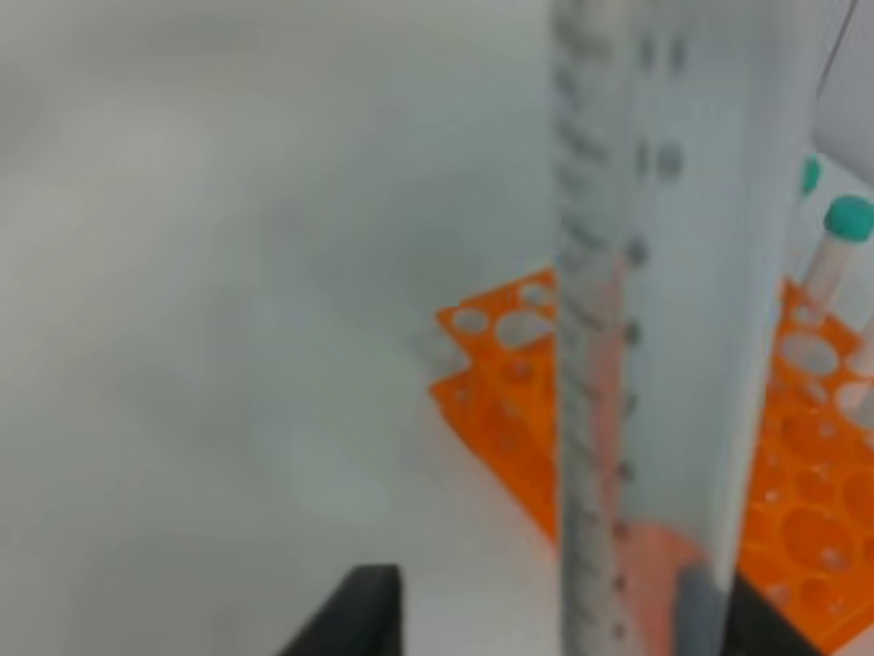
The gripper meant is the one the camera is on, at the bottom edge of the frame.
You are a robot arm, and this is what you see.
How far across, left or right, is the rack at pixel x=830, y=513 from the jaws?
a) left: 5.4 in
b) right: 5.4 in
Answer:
b
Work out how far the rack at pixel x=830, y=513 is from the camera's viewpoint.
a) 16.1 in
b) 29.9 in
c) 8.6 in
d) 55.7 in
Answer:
a
